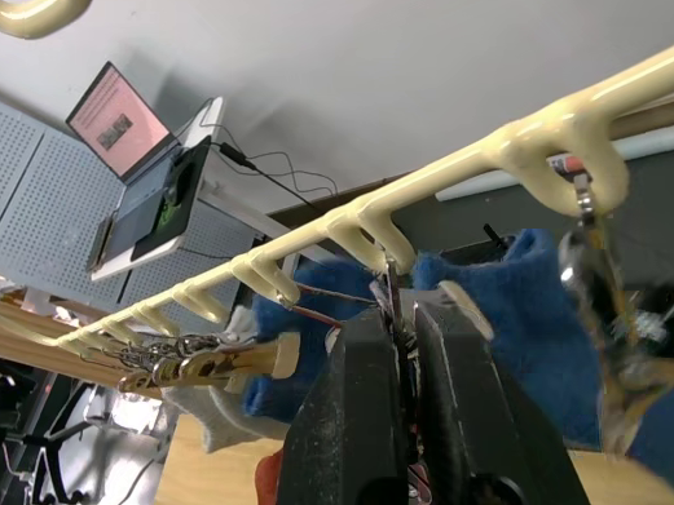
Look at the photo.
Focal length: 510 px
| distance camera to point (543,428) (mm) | 66 |
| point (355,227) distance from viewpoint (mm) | 110 |
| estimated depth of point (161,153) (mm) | 1196 |
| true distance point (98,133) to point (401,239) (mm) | 1348 |
